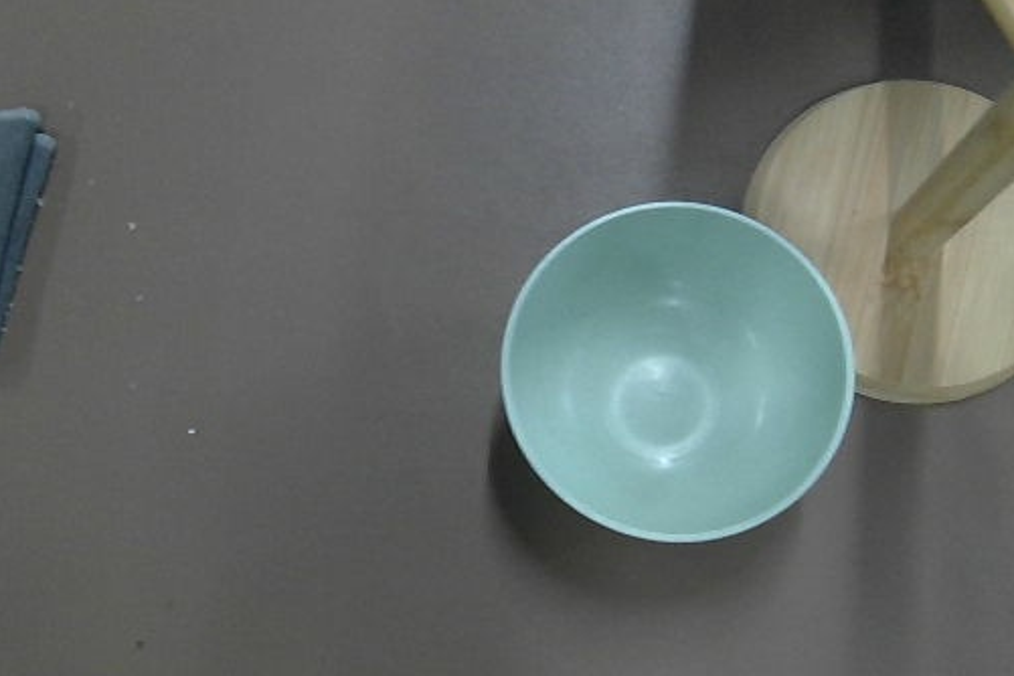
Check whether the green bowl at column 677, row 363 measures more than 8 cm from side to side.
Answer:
Yes.
